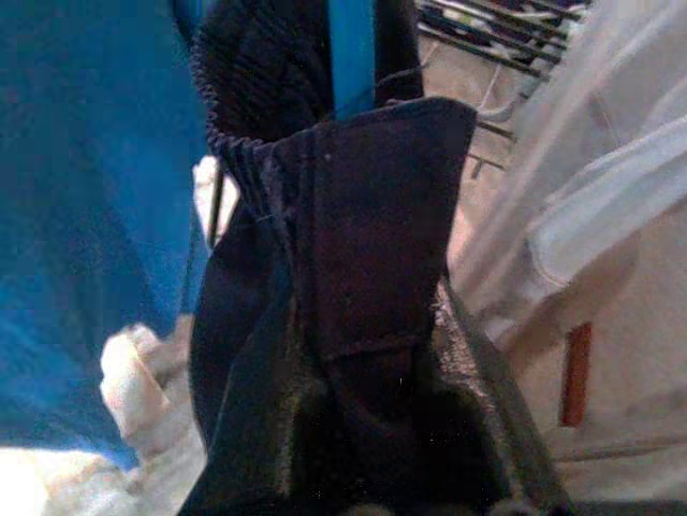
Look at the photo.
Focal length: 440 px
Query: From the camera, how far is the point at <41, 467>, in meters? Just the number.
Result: 0.688
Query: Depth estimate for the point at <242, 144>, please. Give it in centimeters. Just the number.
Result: 8.1
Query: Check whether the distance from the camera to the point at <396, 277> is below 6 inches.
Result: yes
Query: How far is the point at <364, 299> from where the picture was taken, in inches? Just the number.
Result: 2.5
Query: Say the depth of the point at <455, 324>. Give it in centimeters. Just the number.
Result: 6.6
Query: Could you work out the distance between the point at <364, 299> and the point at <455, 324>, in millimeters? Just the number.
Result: 15
